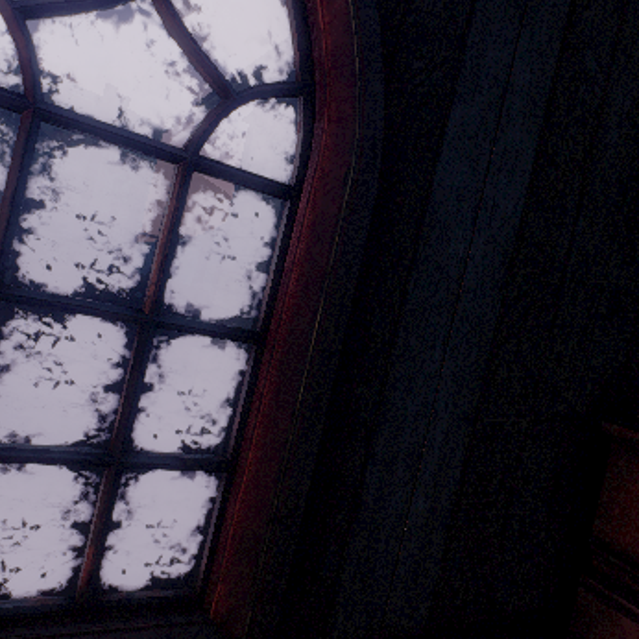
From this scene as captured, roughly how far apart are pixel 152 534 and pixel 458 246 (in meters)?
5.58

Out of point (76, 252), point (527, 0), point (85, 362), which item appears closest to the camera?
point (527, 0)

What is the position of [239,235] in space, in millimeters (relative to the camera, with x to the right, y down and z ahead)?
(-891, -994, 7173)

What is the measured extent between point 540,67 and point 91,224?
39.5 metres

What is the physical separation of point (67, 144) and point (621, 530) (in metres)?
39.3

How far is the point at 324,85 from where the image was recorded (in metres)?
1.46

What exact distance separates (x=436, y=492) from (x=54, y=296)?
1.20 meters

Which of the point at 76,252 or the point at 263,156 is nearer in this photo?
the point at 263,156

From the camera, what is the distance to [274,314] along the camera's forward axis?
5.00 feet

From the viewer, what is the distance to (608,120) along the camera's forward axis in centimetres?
194

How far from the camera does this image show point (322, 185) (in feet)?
4.86

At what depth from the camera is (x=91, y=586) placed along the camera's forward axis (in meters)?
1.44

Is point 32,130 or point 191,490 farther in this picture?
point 191,490

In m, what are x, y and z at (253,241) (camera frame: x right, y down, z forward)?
(-0.68, -0.87, 6.71)

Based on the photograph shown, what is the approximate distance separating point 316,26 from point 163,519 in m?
6.39

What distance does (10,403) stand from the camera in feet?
29.7

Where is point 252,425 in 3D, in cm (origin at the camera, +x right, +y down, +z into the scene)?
(-16, 26, 151)

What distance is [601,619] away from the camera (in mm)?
1941

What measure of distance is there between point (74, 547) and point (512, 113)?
19.0 ft

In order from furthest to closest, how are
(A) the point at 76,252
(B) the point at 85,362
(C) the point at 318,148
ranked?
(B) the point at 85,362, (A) the point at 76,252, (C) the point at 318,148

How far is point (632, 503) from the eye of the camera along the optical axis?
6.27ft

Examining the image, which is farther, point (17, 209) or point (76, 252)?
point (76, 252)

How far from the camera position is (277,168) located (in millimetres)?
6481
